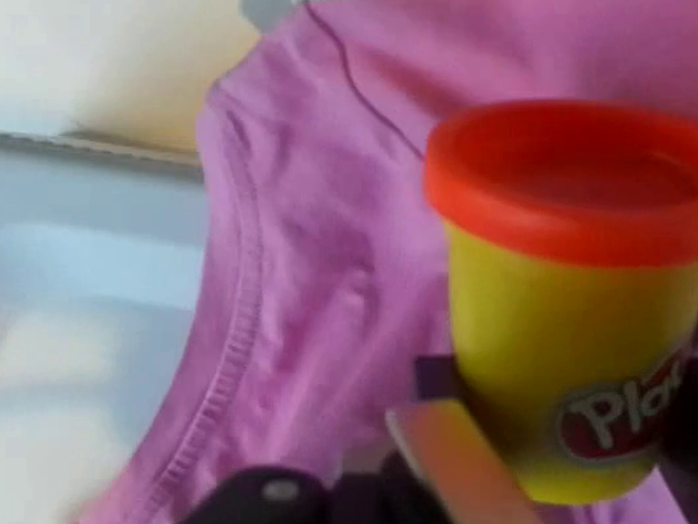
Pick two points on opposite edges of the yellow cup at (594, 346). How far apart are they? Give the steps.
Physical size ~ 6.4 cm
Endpoints: (594, 103), (594, 500)
Size in pixels = 500 - 103 = 397 px
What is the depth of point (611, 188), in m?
0.15
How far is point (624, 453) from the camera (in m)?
0.15
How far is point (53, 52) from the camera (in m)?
0.45
